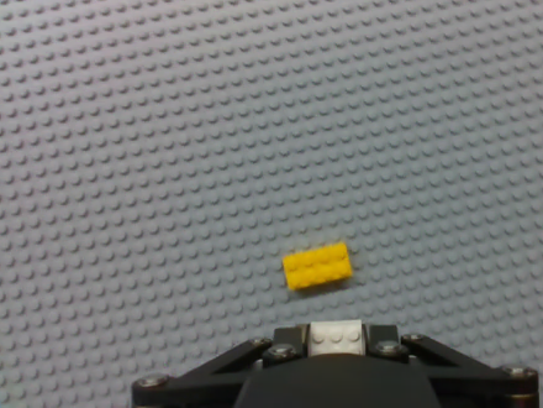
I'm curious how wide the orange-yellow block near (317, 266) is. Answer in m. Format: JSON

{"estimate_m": 0.018}

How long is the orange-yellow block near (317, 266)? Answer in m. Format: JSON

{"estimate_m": 0.033}

